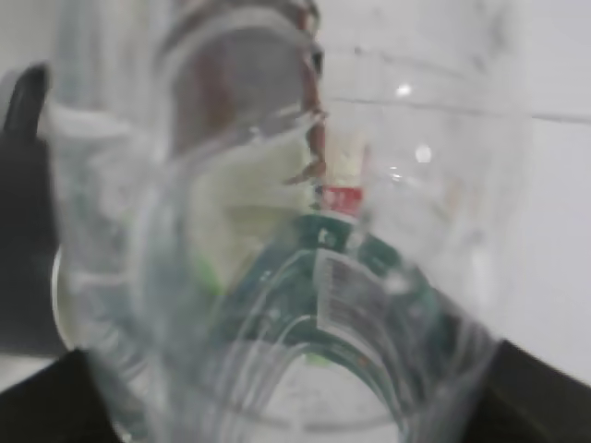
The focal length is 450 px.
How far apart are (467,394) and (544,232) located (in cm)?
29.6

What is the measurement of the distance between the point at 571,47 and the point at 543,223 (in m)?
0.124

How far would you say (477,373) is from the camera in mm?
71

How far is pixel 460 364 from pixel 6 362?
0.243 m

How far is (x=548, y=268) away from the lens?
0.320 m

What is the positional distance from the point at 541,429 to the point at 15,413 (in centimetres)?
6.8

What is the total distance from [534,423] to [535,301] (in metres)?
0.300

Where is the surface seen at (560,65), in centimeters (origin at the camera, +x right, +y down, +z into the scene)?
(18.4, -9.8, 32.0)

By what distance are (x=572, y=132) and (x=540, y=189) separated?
0.144ft

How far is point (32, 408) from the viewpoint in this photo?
0.063 meters

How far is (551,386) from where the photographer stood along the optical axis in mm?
67

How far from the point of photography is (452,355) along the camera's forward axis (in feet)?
0.252

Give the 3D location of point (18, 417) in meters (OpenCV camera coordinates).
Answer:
(-0.037, 0.028, 0.061)

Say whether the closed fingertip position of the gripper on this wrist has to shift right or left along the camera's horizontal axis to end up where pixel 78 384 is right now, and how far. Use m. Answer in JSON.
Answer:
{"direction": "left", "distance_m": 0.032}

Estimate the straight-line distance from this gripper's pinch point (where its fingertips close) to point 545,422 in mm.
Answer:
72

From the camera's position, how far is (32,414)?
6.1 cm

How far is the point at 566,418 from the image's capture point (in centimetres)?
5.7

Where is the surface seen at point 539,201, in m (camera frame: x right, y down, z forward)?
(0.171, -0.002, 0.323)

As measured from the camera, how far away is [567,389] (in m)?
0.066

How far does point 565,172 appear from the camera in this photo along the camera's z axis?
1.044ft
